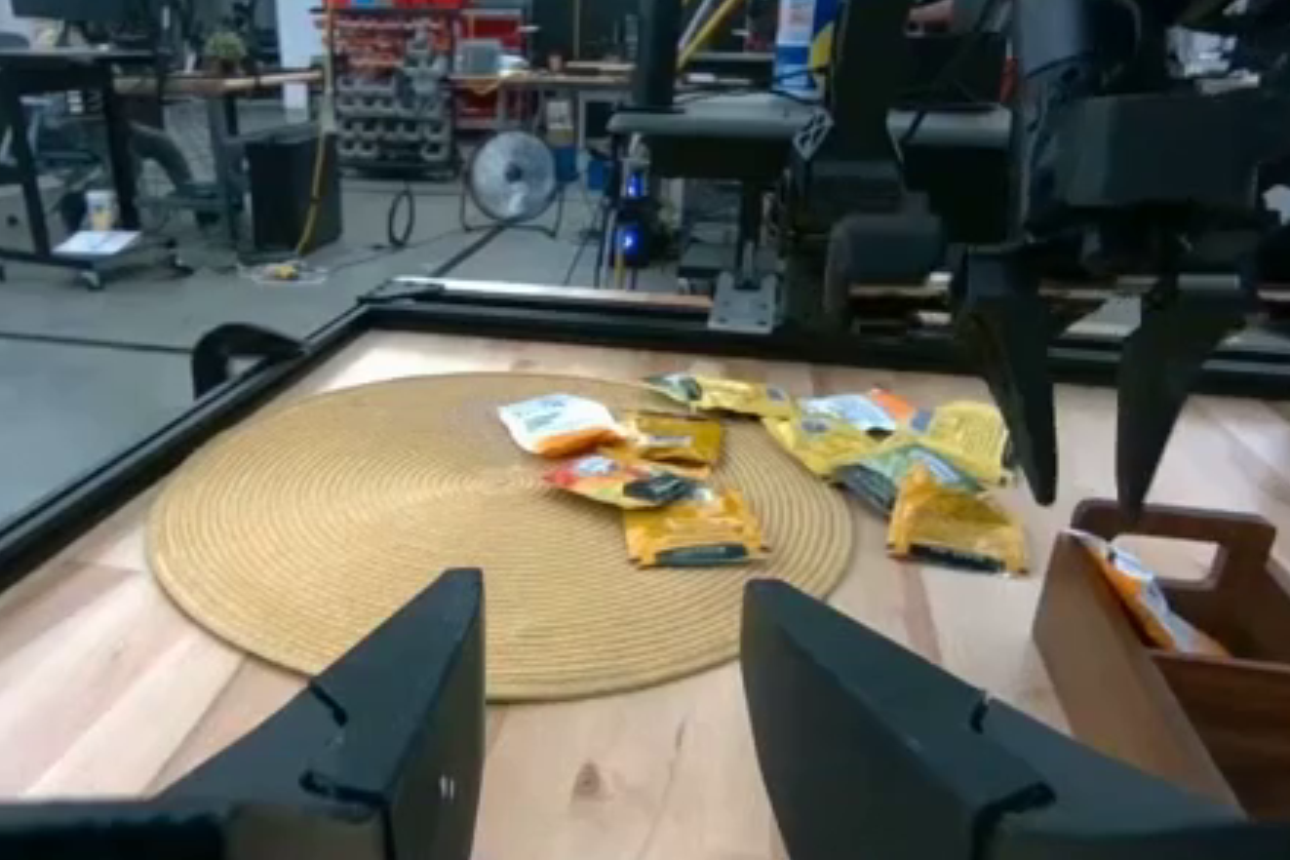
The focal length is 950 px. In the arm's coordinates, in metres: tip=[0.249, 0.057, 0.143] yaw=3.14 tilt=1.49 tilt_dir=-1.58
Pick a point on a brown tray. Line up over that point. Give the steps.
Brown tray: pixel (1265, 723)
Spot straight below the gripper: below the picture
Offset right in the picture ≈ 0.234 m
Offset up in the picture ≈ 0.156 m
Picture right, in the arm's axes = (cos(yaw), sin(yaw)) = (cos(3.14), sin(3.14)) = (-1.000, 0.002)
Picture up, in the arm's axes = (-sin(yaw), cos(yaw)) = (-0.002, -1.000)
Move = offset right · picture right + offset up · picture up = 0.234 · (-1.000, 0.002) + 0.156 · (-0.002, -1.000) = (-0.234, -0.156) m
New position = tip + move = (0.249, 0.057) + (-0.234, -0.156) = (0.015, -0.099) m
Distance to move = √((-0.234)² + (-0.156)²) = 0.281 m
Already lined up (within 0.02 m)? 0.281 ≥ 0.02, so no
